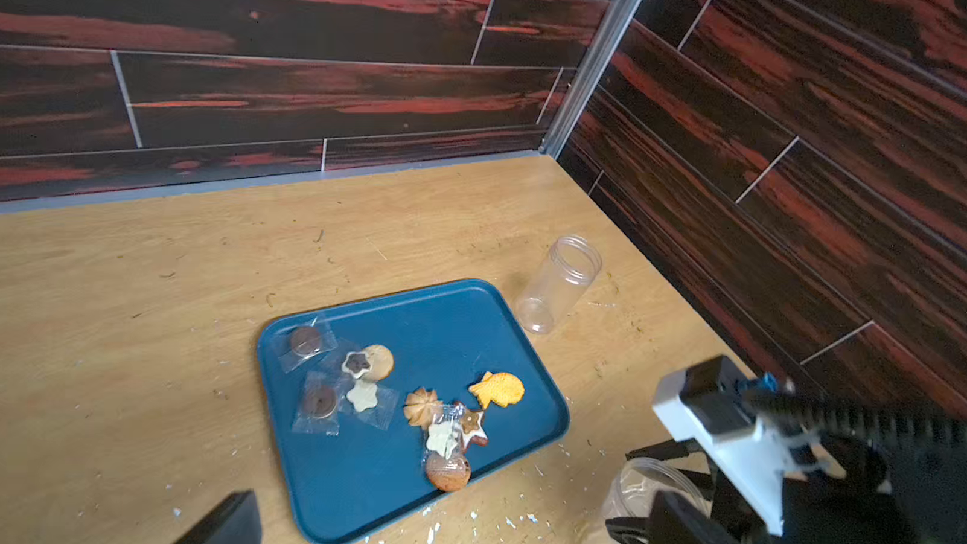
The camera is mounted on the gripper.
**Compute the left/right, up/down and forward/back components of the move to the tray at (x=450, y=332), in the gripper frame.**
right 0.6 centimeters / down 19.1 centimeters / forward 36.1 centimeters

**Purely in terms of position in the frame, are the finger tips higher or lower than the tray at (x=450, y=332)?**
lower

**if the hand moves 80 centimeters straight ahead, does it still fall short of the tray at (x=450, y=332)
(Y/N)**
N

